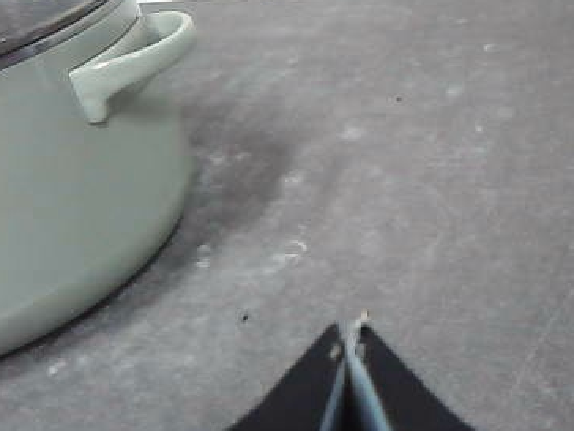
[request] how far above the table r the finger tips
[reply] around 12.4 cm
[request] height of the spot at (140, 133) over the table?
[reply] around 7.9 cm
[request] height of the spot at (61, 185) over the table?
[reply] around 8.0 cm
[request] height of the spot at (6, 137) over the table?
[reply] around 10.8 cm
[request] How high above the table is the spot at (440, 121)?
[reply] around 0.0 cm
